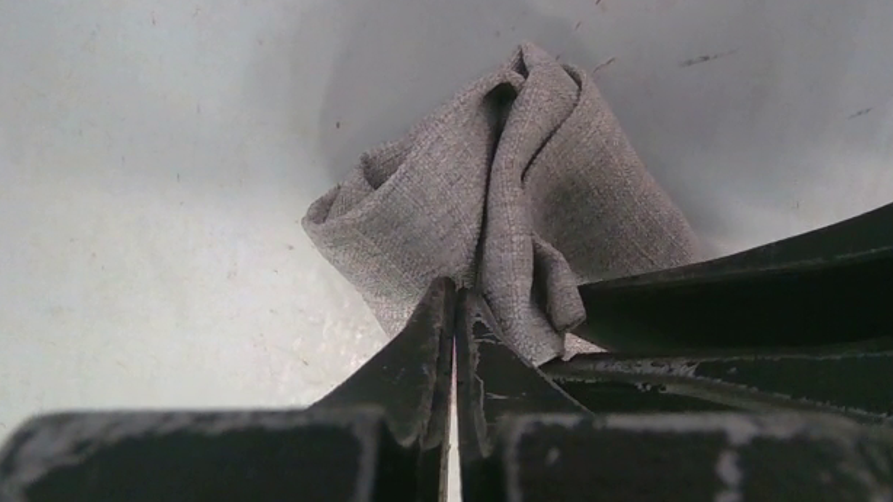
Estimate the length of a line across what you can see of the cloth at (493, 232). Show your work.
Real size: about 7.7 cm
Edges: (375, 314), (627, 141)
Size in pixels = sqrt((627 - 375)^2 + (314 - 141)^2) = 306 px
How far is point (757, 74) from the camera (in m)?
0.185
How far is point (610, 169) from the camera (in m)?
0.158
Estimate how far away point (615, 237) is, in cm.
16.6
